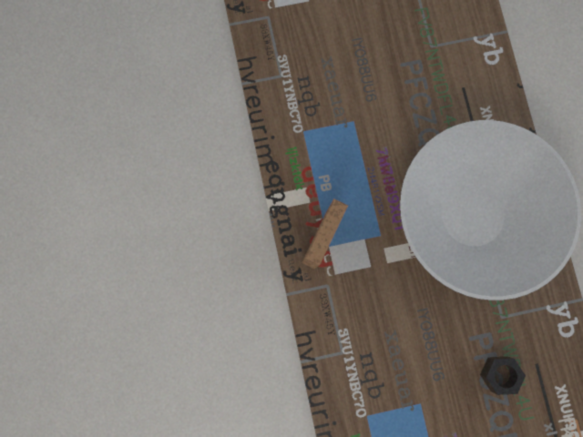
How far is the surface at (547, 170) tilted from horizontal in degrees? 45
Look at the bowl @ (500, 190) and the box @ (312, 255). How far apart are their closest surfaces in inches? 1.6
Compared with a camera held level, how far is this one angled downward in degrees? 82
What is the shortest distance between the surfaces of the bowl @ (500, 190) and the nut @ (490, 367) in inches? 2.0
